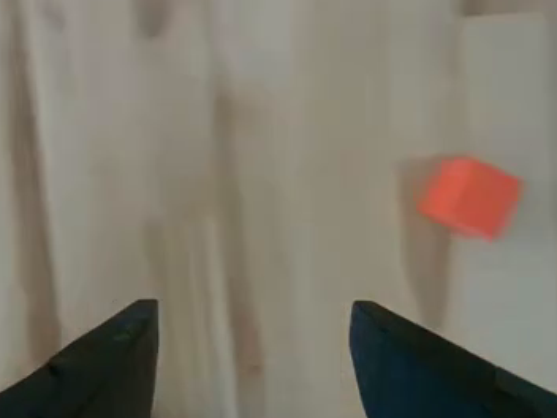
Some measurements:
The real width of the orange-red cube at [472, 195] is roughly 4 cm.
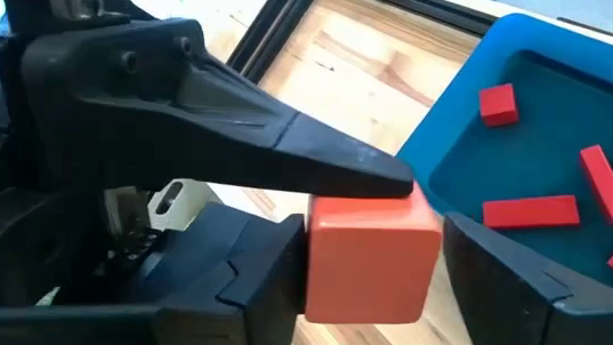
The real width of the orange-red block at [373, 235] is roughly 3 cm.
